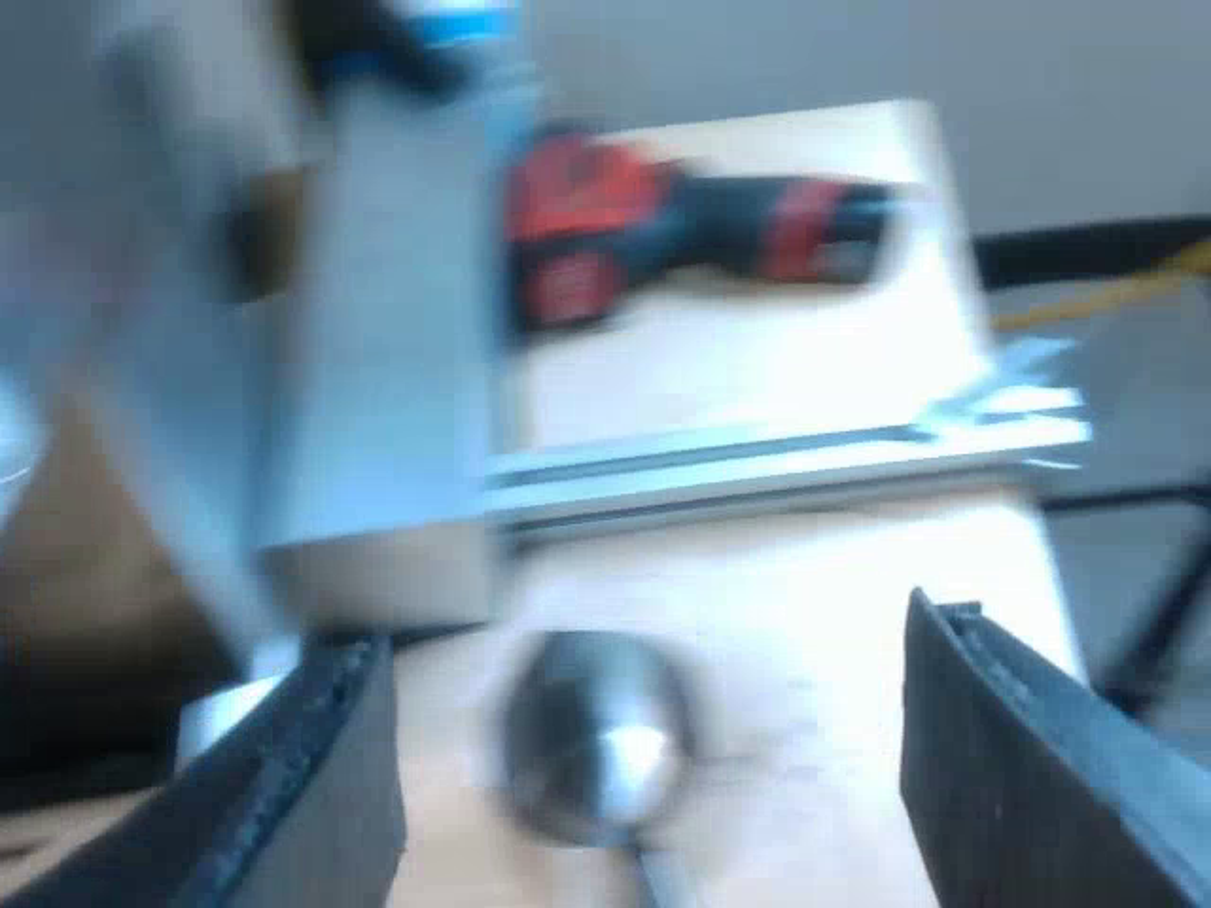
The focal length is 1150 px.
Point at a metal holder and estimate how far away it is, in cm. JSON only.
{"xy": [587, 738], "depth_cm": 35.0}
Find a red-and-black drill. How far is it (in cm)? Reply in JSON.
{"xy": [691, 227], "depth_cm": 56.6}
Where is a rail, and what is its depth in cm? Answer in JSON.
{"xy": [795, 454], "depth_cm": 48.9}
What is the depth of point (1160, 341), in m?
1.527
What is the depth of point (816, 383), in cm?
53.8
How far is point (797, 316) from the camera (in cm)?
56.5
